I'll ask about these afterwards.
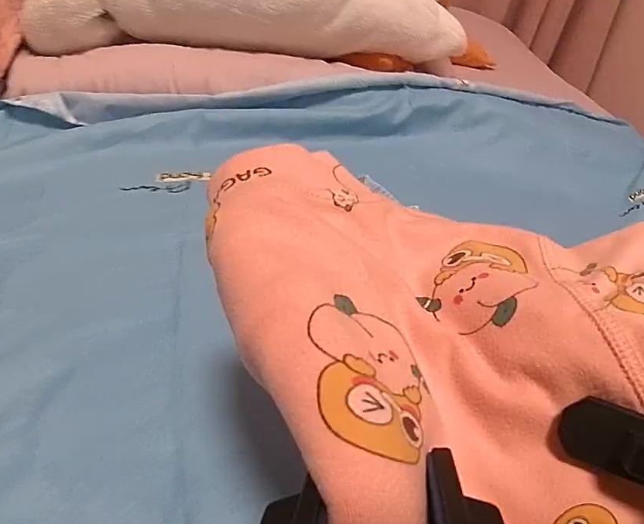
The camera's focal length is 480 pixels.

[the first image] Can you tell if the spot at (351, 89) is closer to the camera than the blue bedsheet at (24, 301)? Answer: No
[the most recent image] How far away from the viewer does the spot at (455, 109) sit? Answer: 57.3 cm
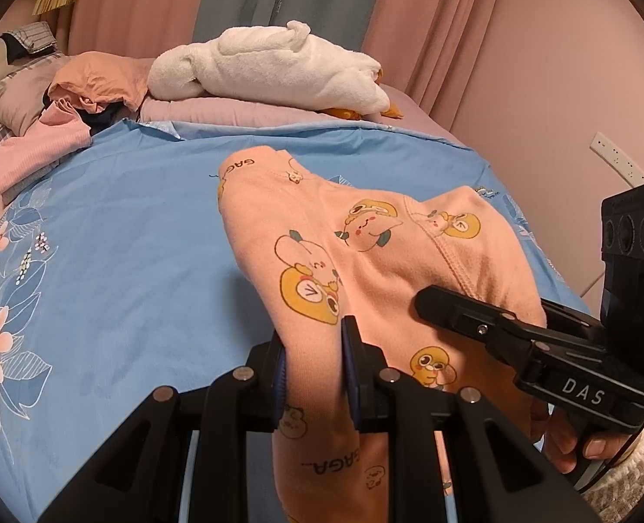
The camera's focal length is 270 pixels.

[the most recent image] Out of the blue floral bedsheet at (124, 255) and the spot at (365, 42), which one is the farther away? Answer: The spot at (365, 42)
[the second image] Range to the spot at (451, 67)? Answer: 109.4 cm
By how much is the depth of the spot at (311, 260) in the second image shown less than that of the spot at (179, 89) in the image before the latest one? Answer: 39.5 cm
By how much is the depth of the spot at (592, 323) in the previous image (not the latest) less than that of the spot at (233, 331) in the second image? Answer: 10.9 cm
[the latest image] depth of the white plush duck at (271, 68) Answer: 44.5 cm
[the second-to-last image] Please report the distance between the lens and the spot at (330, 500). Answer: 8.6 cm
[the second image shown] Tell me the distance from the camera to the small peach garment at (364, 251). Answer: 14.5 cm
